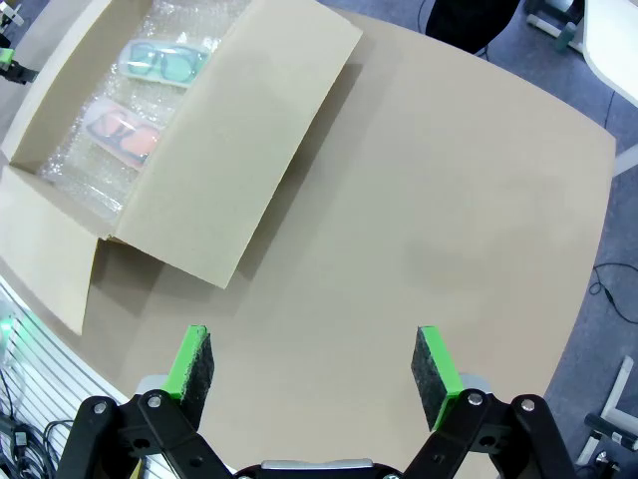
1. Guess how far point <327, 19> is from the lens. [metres] Just the number.
0.36
2. For my depth test, please say which of point <139, 203> and point <443, 130> is the farther object.
point <443, 130>
3. Find the depth of point <518, 270>. [metres] Just the number.
0.36
4. What depth would a depth sensor at the camera report for point <272, 71> in metres? Just the number.
0.35
5. Point <198, 129> — depth in metres? Just the number.
0.33
6. the depth at point <529, 359> in metres? Just the number.
0.35
